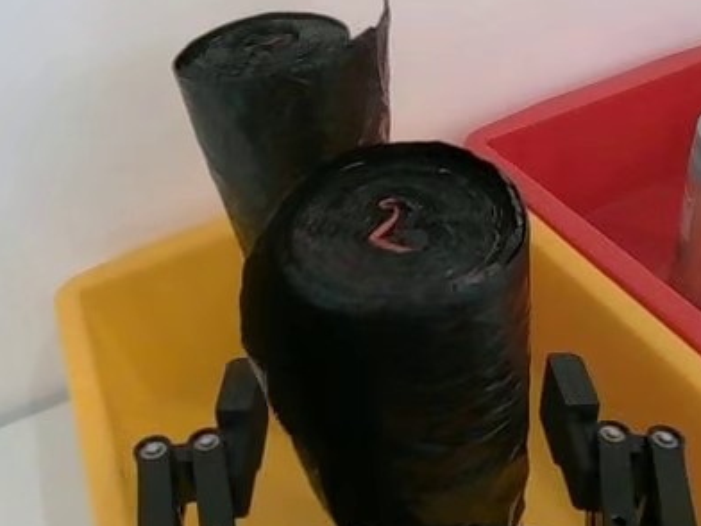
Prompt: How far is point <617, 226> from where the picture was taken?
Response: 37.7 centimeters

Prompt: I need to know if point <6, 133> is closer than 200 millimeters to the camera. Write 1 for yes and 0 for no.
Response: 0

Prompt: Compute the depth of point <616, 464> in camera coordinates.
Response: 14.1 centimeters

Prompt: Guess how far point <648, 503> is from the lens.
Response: 13.6 centimeters

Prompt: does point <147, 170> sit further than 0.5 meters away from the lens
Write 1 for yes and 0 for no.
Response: 0

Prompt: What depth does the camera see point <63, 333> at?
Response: 28.4 centimeters

